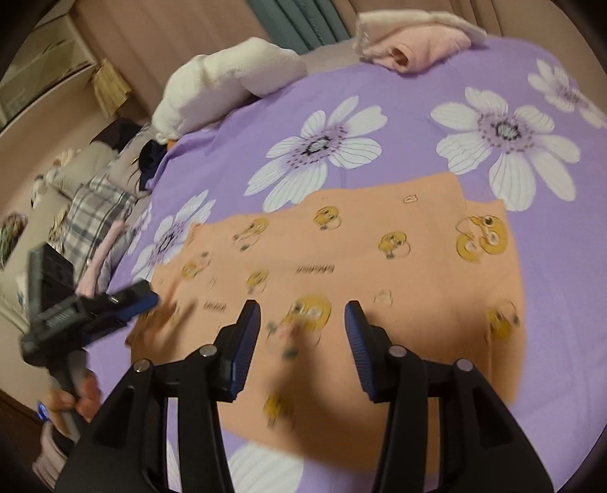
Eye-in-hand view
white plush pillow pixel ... column 228, row 83
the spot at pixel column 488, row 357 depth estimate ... 0.091 m
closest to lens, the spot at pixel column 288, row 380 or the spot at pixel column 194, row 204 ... the spot at pixel column 288, row 380
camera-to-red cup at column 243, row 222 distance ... not in the image
